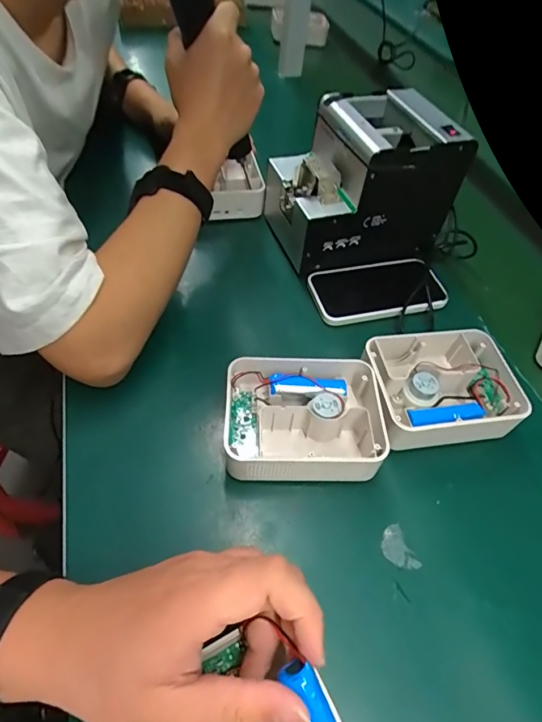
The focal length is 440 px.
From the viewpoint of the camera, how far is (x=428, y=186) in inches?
18.16

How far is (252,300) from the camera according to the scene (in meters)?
0.541

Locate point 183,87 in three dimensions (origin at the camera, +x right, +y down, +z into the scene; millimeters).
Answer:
(-86, -271, 439)

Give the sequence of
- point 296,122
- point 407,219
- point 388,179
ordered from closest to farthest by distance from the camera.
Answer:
1. point 388,179
2. point 407,219
3. point 296,122

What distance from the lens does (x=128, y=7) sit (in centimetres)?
84.3

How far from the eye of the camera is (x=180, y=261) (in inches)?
16.15

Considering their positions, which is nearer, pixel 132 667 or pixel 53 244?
pixel 132 667

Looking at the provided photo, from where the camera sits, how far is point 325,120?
0.466m

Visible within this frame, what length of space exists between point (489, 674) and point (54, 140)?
2.125 feet

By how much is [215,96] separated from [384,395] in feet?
1.051

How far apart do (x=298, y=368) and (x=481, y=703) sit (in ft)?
0.862

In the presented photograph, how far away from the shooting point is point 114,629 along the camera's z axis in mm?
214

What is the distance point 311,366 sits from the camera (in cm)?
39.1

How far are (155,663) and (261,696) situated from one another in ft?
0.171

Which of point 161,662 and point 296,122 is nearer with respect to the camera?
point 161,662

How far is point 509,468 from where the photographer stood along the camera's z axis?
38.0cm

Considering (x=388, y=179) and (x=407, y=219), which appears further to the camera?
(x=407, y=219)

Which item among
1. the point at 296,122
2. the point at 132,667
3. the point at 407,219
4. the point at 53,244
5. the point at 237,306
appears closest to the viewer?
the point at 132,667

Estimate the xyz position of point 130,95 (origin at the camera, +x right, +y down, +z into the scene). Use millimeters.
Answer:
(-204, -387, 645)

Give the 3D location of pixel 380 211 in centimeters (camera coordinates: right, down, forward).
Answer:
(11.6, -15.9, 47.2)

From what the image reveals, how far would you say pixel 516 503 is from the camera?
0.362 meters

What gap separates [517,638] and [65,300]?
0.404 m

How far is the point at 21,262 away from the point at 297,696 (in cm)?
31.6
